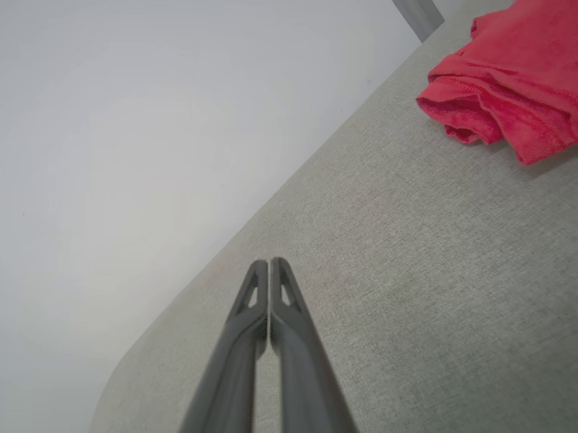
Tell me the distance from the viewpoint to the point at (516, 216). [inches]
Approximately 6.8 in.
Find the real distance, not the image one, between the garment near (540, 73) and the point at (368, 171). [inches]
Somewhere around 5.4 in.
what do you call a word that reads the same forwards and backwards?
a palindrome
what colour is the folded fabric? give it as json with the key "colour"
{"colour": "red"}
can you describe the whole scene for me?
a gripper points out over a plain grey surface, with its two fingers close together at the bottom of the view. some red cloth lies bunched or folded at the upper right. a pale, plain area fills the upper left, and the view is tilted.
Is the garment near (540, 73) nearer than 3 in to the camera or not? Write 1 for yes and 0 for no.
0
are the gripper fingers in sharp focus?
no, they look blurry, especially toward the bottom of the photo.
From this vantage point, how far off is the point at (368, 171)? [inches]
Around 11.3 in.
